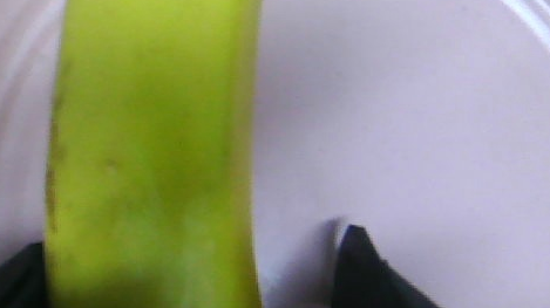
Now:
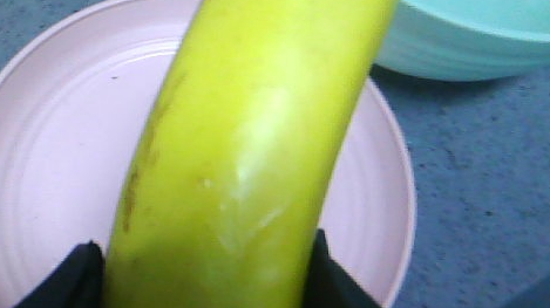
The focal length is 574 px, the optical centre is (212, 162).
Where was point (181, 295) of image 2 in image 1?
moved
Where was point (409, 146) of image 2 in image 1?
out of view
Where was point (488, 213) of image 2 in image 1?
out of view
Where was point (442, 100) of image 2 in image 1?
out of view
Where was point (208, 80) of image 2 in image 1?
moved
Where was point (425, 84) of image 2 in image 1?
out of view
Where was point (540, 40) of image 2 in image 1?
out of view
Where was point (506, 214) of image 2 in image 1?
out of view
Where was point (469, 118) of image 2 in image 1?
out of view
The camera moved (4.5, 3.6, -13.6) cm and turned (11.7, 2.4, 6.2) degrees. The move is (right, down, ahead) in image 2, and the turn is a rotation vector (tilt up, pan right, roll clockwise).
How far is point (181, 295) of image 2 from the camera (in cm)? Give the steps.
In image 1: it moved, so can't triangulate
Estimated depth ≈ 9.7 cm
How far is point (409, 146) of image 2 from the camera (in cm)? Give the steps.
In image 1: out of view, so can't triangulate
Estimated depth ≈ 29.3 cm
